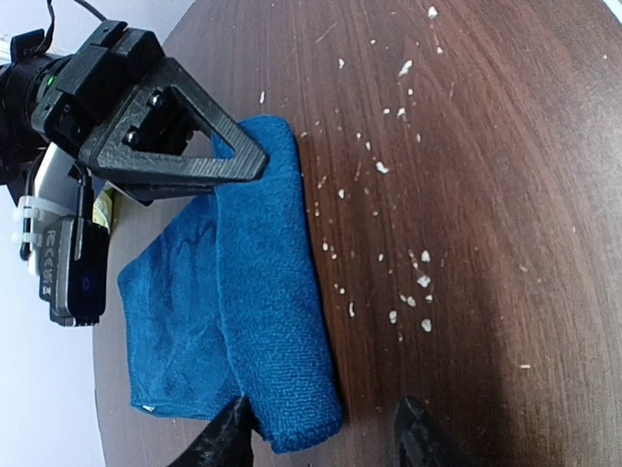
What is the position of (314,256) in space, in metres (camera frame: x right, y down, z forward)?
(-0.002, 0.005, 0.142)

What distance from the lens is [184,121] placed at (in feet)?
0.527

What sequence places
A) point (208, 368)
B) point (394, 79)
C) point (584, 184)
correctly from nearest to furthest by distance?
point (584, 184), point (394, 79), point (208, 368)

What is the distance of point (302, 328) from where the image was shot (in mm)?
122

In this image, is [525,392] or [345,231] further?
[345,231]

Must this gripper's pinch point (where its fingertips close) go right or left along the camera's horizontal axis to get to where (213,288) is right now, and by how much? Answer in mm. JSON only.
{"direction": "left", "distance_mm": 61}

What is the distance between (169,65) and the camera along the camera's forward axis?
133 millimetres

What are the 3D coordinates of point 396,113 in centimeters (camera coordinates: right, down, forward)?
(3.1, -5.3, 12.4)

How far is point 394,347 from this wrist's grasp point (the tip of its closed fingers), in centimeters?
3.5

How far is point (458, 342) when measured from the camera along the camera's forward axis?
9.5 cm

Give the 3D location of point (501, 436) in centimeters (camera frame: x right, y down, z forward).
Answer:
(5.6, 6.0, 7.9)

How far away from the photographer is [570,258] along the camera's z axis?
0.075 m

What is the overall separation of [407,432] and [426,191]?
79 mm

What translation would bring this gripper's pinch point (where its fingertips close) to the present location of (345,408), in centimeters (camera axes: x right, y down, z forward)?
(0.9, 1.2, 2.6)

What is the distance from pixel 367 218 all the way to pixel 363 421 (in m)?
0.079

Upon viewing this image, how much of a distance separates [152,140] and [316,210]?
0.088 meters

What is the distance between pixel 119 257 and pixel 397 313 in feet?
1.276

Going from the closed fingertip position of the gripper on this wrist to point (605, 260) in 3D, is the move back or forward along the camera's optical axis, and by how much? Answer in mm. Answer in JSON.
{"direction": "back", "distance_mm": 25}

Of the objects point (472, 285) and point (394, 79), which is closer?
point (472, 285)

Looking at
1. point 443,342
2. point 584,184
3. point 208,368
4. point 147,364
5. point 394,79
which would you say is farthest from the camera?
point 147,364

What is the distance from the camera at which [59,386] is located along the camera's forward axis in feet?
1.327

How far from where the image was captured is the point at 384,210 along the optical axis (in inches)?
4.80

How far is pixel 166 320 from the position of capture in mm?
214

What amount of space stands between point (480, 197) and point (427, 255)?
2.7 centimetres

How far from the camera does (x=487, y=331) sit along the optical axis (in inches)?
3.52

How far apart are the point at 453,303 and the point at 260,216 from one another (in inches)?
3.30
